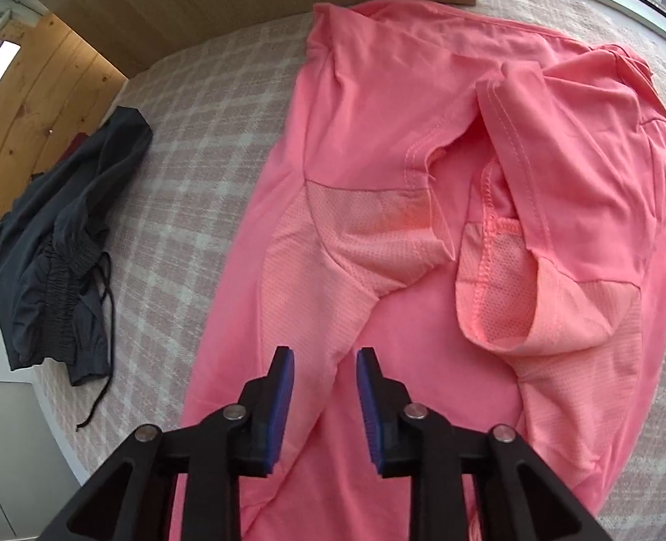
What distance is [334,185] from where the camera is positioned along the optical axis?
5.93 inches

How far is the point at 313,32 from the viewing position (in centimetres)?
18.2

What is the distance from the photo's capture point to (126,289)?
22.0 centimetres

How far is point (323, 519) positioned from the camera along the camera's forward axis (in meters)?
0.121

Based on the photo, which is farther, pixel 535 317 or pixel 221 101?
pixel 221 101

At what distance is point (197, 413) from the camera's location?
153 millimetres

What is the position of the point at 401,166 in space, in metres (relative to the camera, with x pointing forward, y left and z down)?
(0.131, -0.032, -0.048)

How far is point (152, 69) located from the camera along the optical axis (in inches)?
12.30

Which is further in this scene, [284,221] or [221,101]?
[221,101]

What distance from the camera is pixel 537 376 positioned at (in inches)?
3.81

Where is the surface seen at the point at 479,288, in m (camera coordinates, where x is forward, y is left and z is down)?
(0.119, -0.064, 0.007)

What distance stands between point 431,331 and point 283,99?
0.179 m

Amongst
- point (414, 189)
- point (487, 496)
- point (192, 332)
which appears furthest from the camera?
point (192, 332)

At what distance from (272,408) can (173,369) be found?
0.143 m

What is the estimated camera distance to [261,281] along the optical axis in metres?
0.151

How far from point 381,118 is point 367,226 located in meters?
0.065

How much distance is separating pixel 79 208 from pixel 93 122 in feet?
1.207

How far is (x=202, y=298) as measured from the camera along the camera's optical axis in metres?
0.180

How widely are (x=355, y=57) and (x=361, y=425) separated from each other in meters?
0.223

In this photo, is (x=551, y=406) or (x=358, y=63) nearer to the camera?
(x=551, y=406)

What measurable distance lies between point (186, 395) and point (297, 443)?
0.082 m

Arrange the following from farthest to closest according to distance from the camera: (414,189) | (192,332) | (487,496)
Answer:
(192,332)
(414,189)
(487,496)

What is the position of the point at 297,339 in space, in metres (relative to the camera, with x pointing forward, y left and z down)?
(0.141, 0.017, 0.033)
